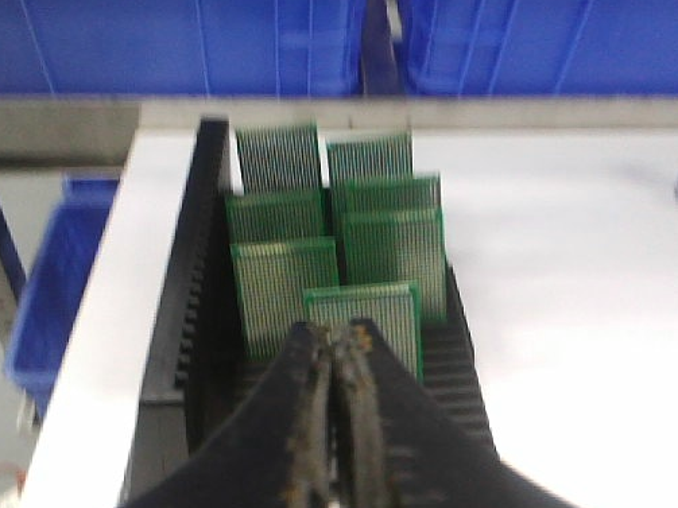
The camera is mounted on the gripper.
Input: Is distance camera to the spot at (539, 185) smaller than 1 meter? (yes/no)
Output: yes
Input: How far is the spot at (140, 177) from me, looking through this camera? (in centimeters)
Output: 57.1 centimeters
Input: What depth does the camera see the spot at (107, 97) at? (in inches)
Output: 23.7 inches
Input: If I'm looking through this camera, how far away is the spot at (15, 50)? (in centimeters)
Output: 55.8 centimeters
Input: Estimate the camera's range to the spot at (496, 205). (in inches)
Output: 22.2 inches
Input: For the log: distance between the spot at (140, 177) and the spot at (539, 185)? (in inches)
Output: 13.8 inches
